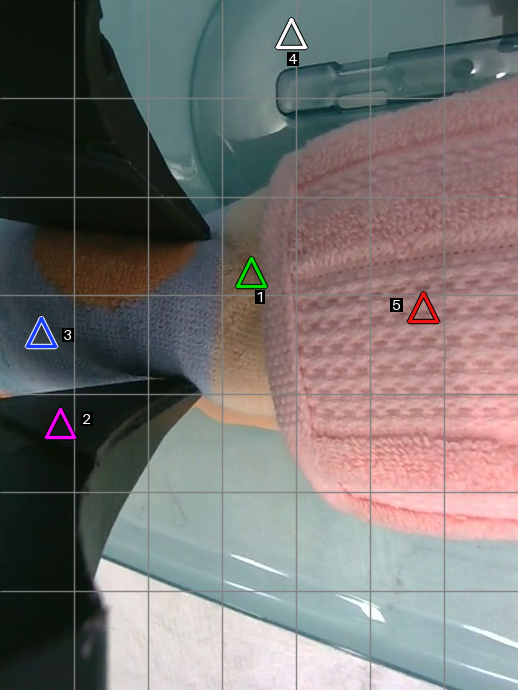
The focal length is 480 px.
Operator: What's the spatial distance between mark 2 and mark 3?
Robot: About 2.2 inches apart.
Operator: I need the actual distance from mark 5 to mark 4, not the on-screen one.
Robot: Estimated: 4.5 inches.
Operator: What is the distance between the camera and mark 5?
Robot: Around 3.4 inches.
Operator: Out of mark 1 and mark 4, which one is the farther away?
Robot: Mark 4, I'd say.
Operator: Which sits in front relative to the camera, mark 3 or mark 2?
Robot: Mark 2 is closest.
